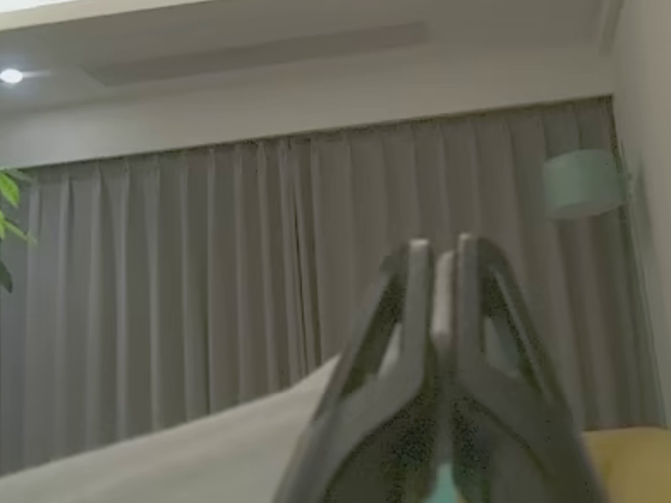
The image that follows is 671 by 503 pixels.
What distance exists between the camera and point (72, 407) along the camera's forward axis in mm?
3793

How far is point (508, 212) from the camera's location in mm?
3511

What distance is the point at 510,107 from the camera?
3.550m

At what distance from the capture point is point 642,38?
267.8 centimetres

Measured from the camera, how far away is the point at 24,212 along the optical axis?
13.087 ft

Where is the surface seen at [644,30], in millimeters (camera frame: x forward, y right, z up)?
(2662, 1020, 732)

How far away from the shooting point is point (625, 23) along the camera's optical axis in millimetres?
3001

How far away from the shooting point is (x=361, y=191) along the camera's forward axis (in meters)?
3.670

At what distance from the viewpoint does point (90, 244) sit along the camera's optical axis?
3893 millimetres

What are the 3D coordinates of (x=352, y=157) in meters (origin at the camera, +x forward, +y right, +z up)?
(3.708, 0.081, 0.416)

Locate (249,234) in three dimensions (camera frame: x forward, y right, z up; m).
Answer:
(3.738, -0.361, 0.079)

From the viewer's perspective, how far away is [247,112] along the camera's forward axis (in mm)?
3783
